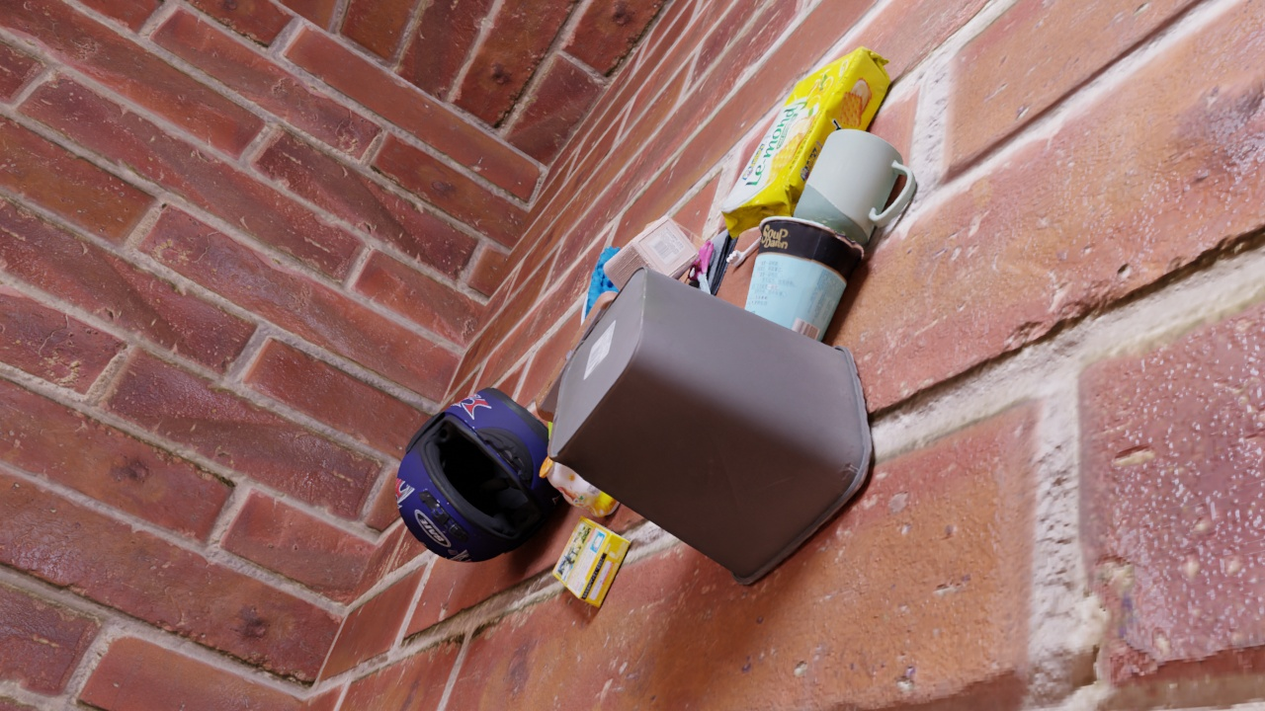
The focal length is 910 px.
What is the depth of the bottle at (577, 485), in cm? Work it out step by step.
Edge pixels: (541, 465), (612, 513)
Physical span ≈ 11.3 cm
Span in the image = √((612 − 541)² + (513 − 465)²) = 86 px
Depth = focal length × physical span / span in the image = 910 × 11.3 / 86 = 119.6 cm
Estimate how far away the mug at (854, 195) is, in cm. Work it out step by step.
Edge pixels: (881, 138), (840, 234)
Physical span ≈ 10.7 cm
Span in the image = √((881 − 840)² + (234 − 138)²) = 104 px
Depth = focal length × physical span / span in the image = 910 × 10.7 / 104 = 93.6 cm
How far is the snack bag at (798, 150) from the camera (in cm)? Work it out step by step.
Edge pixels: (879, 55), (727, 230)
Physical span ≈ 28.4 cm
Span in the image = √((879 − 727)² + (230 − 55)²) = 232 px
Depth = focal length × physical span / span in the image = 910 × 28.4 / 232 = 111.4 cm
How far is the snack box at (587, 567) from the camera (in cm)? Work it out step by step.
Edge pixels: (608, 528), (573, 595)
Physical span ≈ 9.5 cm
Span in the image = √((608 − 573)² + (595 − 528)²) = 76 px
Depth = focal length × physical span / span in the image = 910 × 9.5 / 76 = 113.8 cm
